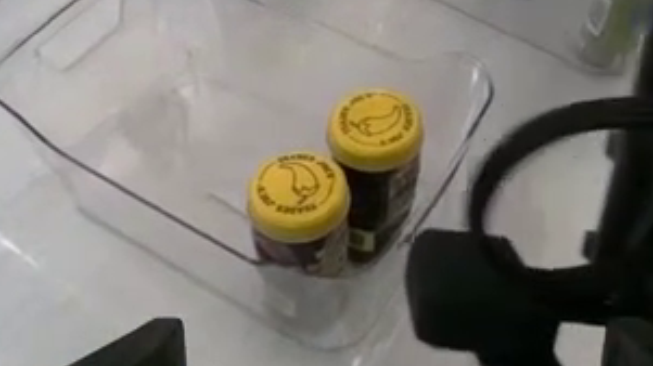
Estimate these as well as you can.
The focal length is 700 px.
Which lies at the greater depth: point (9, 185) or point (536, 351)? The more distant is point (9, 185).
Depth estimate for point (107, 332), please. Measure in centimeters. Approximately 41.8 centimetres.
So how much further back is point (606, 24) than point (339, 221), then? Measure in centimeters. Point (606, 24) is 17.1 centimetres farther back.
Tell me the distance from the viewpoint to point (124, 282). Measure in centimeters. Approximately 43.9 centimetres.
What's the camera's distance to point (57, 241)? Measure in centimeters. 45.9 centimetres from the camera.
